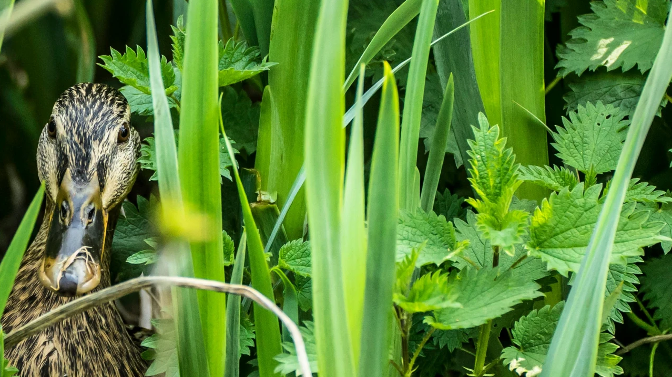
**Question:** To pick up the nettle leaf at (578, 226), how wide is it across, in centimetres? Number only.
**Answer:** 4.7

**Question:** the bird vs the nettle leaf at (578, 226), which is further away
**Answer:** bird

**Question:** How far does the camera sit from the curved dry stem at (234, 291), in centimetres? Number only.
**Answer:** 78.2

